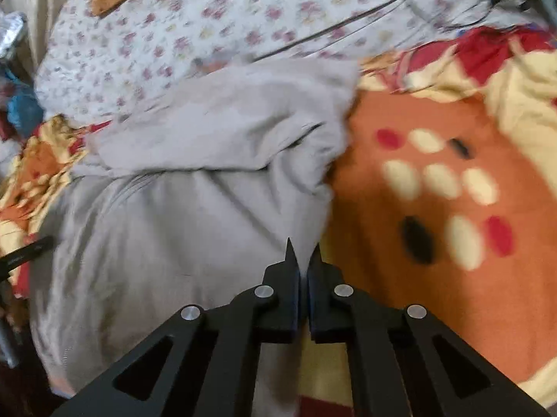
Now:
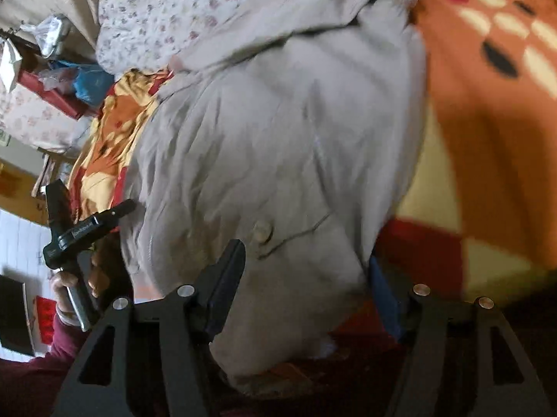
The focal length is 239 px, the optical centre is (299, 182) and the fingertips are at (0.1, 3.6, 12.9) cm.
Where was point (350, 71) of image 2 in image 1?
[250, 231]
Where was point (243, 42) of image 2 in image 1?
[155, 160]
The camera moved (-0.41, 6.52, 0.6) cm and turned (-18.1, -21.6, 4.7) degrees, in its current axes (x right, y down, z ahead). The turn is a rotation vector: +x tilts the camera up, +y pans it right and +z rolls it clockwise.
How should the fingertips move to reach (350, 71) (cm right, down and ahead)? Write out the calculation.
Same point in image 1: (250, 231)
Lens distortion: too large to triangulate
Depth ~ 14.8 cm
Right of the camera ~ 3.5 cm
Down from the camera ~ -7.6 cm
From the fingertips = (right, down, depth) - fingertips = (3.5, -7.6, 14.8) - (0.1, 3.6, 12.9) = (3.4, -11.2, 1.9) cm
Between the fingers? no
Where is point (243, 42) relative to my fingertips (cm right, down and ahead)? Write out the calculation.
Same point in image 1: (155, 160)
Lens distortion: too large to triangulate
Depth ~ 21.5 cm
Right of the camera ~ -5.9 cm
Down from the camera ~ -14.8 cm
From the fingertips = (right, down, depth) - fingertips = (-5.9, -14.8, 21.5) - (0.1, 3.6, 12.9) = (-6.0, -18.4, 8.6) cm
Between the fingers? no
